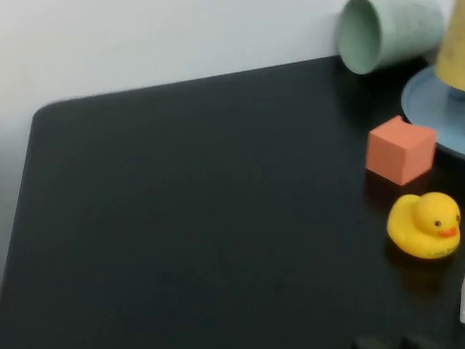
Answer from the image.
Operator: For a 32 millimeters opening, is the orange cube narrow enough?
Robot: No.
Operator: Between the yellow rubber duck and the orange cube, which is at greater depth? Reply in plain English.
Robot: The orange cube, by depth.
